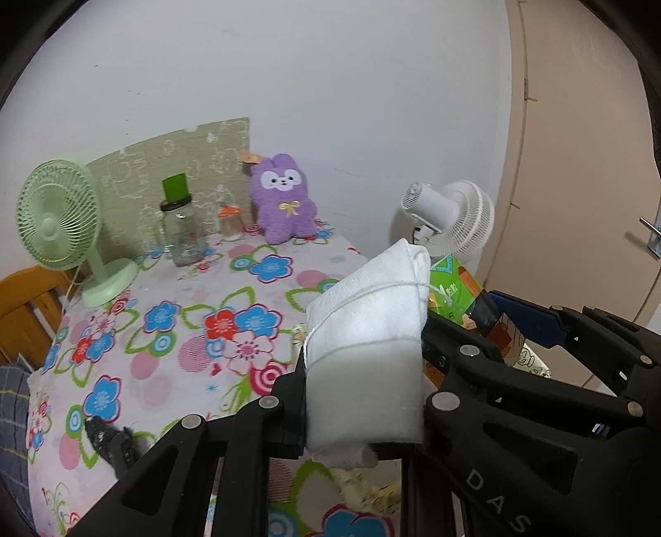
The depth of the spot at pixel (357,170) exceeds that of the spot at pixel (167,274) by 8.9 inches.
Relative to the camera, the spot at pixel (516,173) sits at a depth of 31.7 inches.
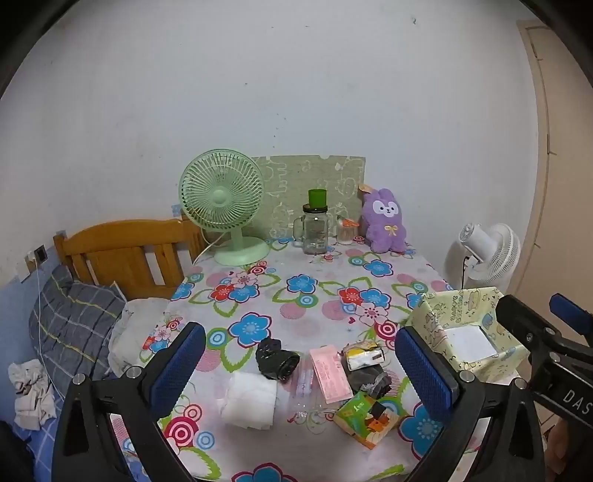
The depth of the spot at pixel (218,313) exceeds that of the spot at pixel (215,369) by 5.0 inches.
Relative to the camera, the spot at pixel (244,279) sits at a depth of 22.5 inches.
